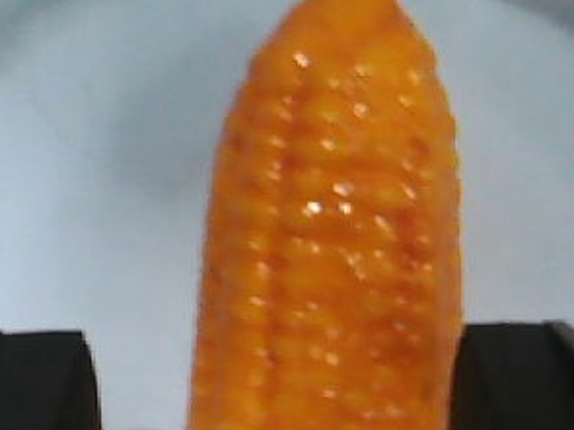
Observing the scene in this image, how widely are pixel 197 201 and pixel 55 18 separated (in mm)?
42

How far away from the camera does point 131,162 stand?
0.173 meters

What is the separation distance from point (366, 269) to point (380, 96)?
0.024m

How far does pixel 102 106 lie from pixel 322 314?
0.064 metres

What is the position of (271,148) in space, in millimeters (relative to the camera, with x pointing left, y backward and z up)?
(2, -135, 9)

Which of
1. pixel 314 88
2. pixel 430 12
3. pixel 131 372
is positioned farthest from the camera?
pixel 131 372

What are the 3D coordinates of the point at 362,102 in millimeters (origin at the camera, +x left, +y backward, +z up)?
(-11, -133, 16)

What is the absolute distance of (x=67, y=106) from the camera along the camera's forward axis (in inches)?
6.81

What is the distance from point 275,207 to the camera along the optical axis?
134 millimetres

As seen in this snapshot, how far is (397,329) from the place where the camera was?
0.134m

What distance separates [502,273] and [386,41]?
5.3cm

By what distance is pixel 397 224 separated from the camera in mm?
133

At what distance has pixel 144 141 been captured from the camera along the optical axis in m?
0.172

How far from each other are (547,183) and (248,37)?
5.7cm

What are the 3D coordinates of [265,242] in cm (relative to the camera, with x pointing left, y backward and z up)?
(0.3, -13.4, -0.4)

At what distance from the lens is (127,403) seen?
0.181 metres

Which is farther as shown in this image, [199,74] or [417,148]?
[199,74]

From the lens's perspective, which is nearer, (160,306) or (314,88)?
(314,88)

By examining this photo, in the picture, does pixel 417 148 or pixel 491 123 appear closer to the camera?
pixel 417 148

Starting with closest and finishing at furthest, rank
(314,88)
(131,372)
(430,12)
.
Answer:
(314,88), (430,12), (131,372)

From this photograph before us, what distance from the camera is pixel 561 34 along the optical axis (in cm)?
15.8

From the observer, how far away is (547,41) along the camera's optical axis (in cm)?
15.8
